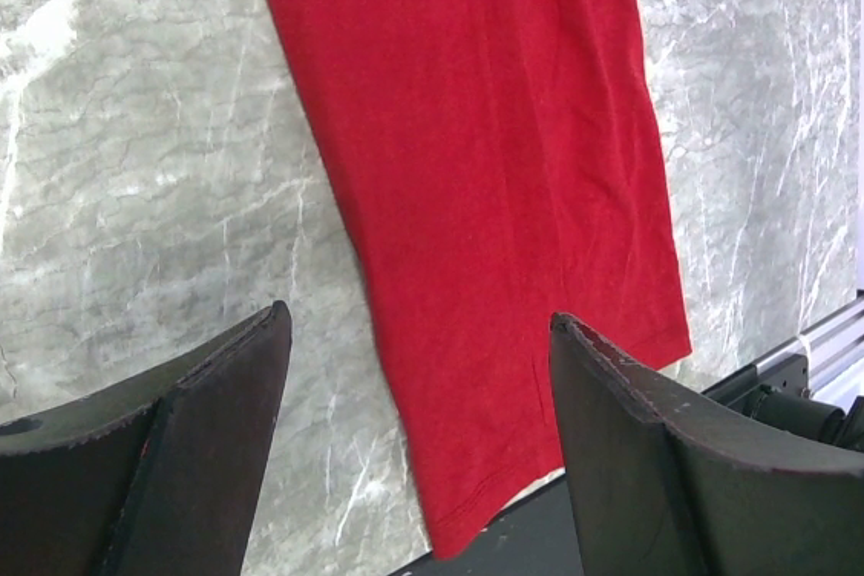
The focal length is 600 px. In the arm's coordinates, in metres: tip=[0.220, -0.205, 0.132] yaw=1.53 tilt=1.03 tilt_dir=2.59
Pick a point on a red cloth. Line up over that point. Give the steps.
Red cloth: pixel (455, 17)
Spot straight below the gripper: (243, 284)
Gap right in the image ≈ 0.098 m
Gap up in the image ≈ 0.125 m
Image right, in the arm's axes = (cos(yaw), sin(yaw)) = (cos(1.53), sin(1.53)) = (0.041, 0.999)
Image up, in the arm's axes = (-sin(yaw), cos(yaw)) = (-0.999, 0.041)
Move = gap right × image right + gap up × image up = 0.098 × (0.041, 0.999) + 0.125 × (-0.999, 0.041) = (-0.121, 0.103) m
Target = tip + move = (0.220, -0.205) + (-0.121, 0.103) = (0.099, -0.102) m
Length of the move = √((-0.121)² + 0.103²) = 0.159 m
Lined up already (within 0.02 m)? 0.159 ≥ 0.02, so no
